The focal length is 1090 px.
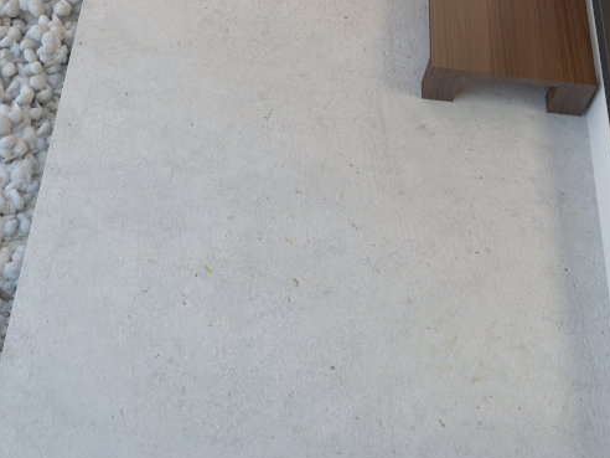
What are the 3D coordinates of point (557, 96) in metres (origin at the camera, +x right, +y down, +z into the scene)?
(0.54, -0.28, 2.43)

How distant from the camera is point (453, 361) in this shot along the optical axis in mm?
2085

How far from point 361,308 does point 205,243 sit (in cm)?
33

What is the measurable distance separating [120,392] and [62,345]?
0.14m

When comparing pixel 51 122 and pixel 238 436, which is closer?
pixel 238 436

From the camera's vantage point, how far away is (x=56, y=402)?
1.92 metres

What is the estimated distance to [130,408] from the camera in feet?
6.35

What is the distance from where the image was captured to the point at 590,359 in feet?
6.99

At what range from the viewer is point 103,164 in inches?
88.0

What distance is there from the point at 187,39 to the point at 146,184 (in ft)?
1.38

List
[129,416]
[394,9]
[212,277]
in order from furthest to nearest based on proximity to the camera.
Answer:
[394,9], [212,277], [129,416]

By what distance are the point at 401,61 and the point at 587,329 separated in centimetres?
74

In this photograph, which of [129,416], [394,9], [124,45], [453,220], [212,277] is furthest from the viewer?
[394,9]

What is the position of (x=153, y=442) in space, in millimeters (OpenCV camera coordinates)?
(-266, 375, 1905)

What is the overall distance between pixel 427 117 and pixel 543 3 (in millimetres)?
388

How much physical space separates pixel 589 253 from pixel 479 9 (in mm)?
607

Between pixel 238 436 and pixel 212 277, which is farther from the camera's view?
pixel 212 277

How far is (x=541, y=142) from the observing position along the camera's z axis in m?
2.43

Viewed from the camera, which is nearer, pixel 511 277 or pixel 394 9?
pixel 511 277

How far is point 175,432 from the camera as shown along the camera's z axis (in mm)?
1922

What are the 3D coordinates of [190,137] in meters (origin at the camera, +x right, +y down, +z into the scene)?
(-0.24, -0.19, 2.31)

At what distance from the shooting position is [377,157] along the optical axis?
2.34 m

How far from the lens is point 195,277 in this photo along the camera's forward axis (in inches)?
83.1
